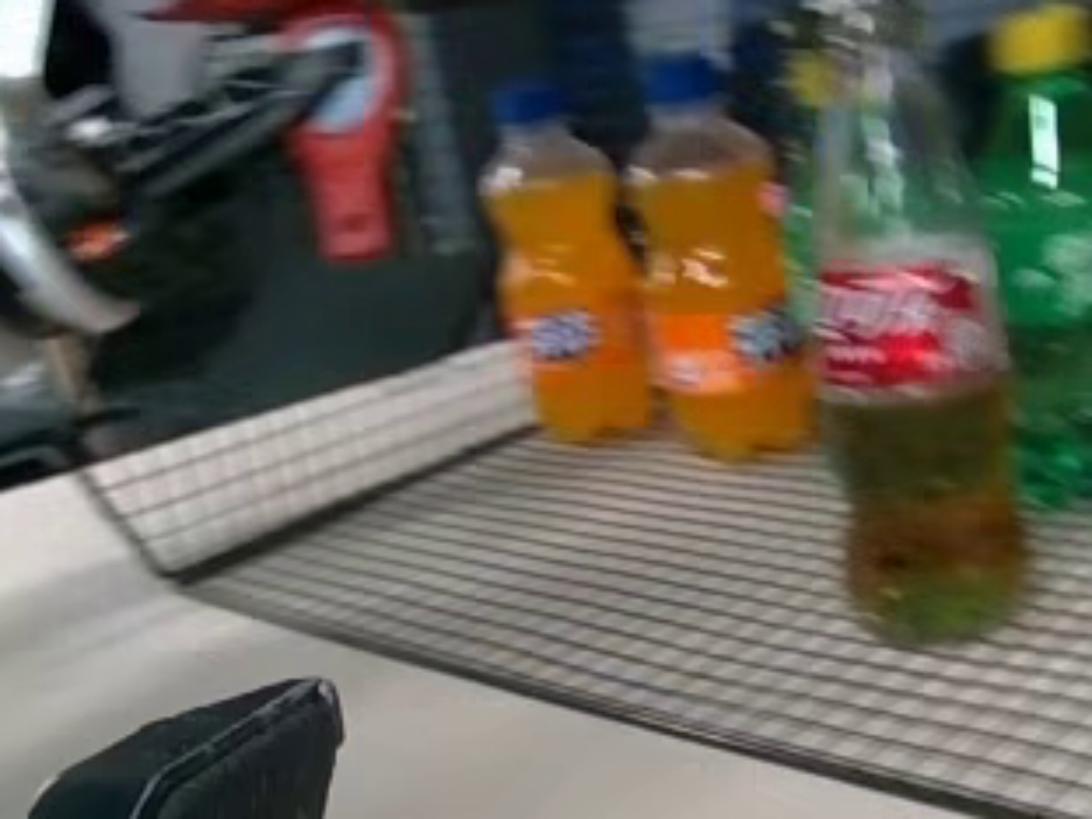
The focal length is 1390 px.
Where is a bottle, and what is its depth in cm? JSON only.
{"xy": [915, 365], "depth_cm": 36.3}
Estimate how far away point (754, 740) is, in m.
0.365
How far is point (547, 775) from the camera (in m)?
0.367
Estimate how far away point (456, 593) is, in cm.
49.5
